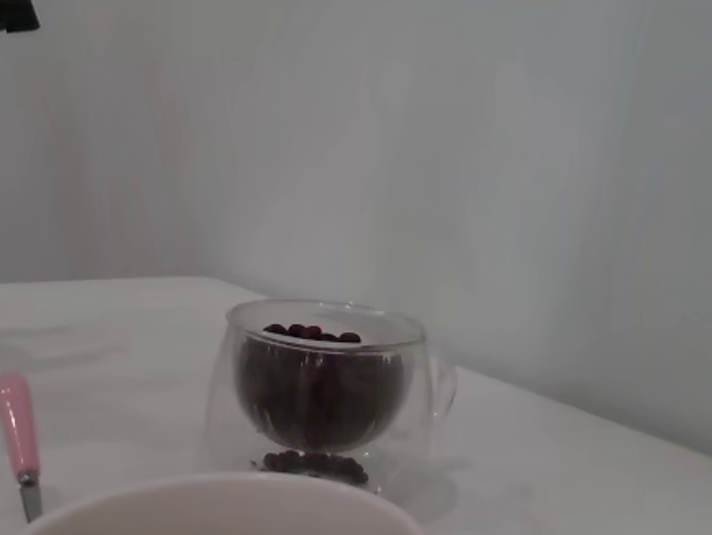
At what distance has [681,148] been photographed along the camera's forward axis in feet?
1.811

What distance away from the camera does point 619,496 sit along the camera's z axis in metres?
0.483

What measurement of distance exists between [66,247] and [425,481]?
66.3 cm

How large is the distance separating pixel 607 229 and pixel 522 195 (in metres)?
0.063

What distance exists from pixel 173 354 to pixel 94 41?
0.441 m

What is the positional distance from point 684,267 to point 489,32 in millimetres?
194

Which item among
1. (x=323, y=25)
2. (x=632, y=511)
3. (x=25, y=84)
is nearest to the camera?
(x=632, y=511)

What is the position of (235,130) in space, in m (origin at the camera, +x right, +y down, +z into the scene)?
(-0.100, -0.113, 0.823)

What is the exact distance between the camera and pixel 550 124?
60.8 cm

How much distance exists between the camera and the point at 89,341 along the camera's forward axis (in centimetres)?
65.4

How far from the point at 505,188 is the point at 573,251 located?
0.062m

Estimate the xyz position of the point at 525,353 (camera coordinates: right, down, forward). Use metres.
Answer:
(0.109, 0.055, 0.641)

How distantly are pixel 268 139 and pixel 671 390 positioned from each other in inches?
14.84

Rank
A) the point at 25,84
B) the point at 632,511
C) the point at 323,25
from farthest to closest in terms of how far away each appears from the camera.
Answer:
the point at 25,84
the point at 323,25
the point at 632,511

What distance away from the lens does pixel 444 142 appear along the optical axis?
0.668 meters

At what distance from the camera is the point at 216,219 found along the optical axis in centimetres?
85.4

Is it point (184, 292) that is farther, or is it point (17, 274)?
point (17, 274)

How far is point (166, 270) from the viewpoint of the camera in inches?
35.98

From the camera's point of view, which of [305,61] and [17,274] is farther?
[17,274]

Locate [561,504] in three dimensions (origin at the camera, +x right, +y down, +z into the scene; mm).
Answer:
(96, 110, 469)

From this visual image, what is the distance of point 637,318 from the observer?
583mm

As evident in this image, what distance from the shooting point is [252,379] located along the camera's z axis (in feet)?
1.332
